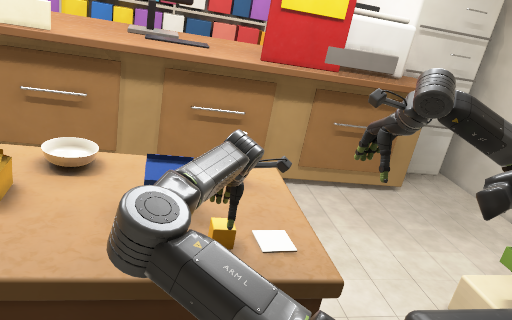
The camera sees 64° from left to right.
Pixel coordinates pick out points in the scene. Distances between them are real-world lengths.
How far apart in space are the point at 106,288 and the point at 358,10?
2.99 metres

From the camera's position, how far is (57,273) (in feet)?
2.83

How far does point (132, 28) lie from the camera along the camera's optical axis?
3223 millimetres

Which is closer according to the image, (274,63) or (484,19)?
(274,63)

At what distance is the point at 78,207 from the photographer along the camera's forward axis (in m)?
1.11

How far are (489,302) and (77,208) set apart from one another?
2.02m

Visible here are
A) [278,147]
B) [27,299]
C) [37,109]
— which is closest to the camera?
[27,299]

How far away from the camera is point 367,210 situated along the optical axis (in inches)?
132.70

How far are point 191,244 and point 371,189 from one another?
3.48 m

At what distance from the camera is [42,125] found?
2927 millimetres

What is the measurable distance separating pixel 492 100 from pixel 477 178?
770 mm

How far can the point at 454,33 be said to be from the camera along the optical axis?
3760 mm

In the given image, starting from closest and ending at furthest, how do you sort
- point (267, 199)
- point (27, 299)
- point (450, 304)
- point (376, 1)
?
1. point (27, 299)
2. point (267, 199)
3. point (450, 304)
4. point (376, 1)

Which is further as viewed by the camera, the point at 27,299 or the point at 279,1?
the point at 279,1

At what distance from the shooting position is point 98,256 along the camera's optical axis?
0.94 m

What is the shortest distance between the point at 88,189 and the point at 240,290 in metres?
0.86

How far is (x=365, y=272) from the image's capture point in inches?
100.56

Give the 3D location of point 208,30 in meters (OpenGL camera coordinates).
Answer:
(-0.562, 1.531, -4.852)

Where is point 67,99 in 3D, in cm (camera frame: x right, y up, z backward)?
(-132.8, 42.6, -289.1)

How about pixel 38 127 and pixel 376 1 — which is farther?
pixel 376 1

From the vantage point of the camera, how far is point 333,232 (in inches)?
115.71

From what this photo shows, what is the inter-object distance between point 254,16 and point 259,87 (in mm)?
2091

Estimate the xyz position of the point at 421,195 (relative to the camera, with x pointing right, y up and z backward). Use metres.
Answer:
(1.564, -0.336, -3.879)
